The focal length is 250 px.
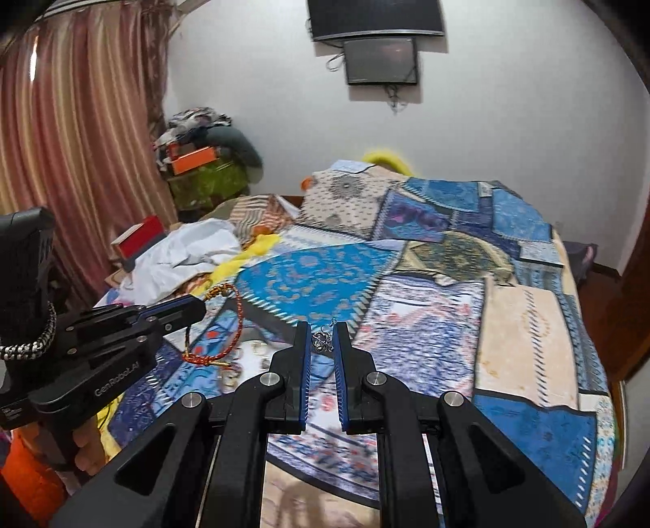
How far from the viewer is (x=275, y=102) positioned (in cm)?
137.8

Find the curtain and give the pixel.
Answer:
(73, 154)

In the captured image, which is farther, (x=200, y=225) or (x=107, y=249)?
(x=107, y=249)

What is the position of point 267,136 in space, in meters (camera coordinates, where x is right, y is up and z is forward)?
(-0.342, 0.923, 1.557)

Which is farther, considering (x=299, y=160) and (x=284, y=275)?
(x=299, y=160)

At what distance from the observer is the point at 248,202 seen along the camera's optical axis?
1154mm

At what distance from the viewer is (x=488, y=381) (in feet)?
0.639

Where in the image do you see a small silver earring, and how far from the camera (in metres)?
(323, 340), 0.318 metres

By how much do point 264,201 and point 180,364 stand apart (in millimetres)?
926

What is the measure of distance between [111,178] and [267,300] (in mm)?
1764

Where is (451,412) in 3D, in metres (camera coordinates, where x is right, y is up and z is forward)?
(0.041, -0.044, 0.060)

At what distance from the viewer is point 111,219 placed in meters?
1.302

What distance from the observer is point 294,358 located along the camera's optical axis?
0.096m

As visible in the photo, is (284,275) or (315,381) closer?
(315,381)

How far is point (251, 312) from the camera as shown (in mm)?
359

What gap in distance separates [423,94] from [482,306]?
1307 mm

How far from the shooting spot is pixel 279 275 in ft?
1.346

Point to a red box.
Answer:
(140, 240)

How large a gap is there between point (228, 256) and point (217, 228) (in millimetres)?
273

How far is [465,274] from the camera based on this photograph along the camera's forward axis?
15.74 inches
